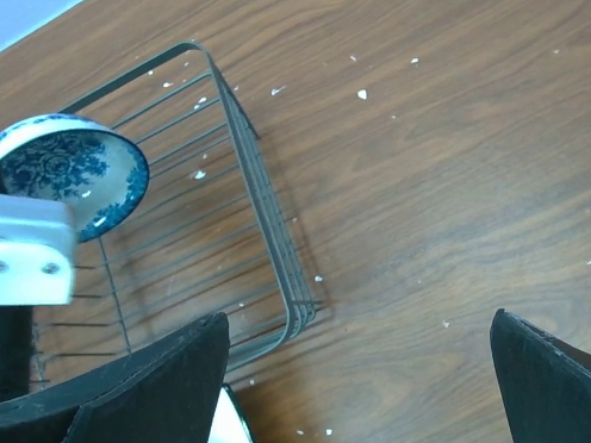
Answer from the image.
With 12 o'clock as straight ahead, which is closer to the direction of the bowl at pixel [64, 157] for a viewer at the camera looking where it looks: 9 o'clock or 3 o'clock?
9 o'clock
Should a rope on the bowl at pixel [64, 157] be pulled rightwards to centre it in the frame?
yes
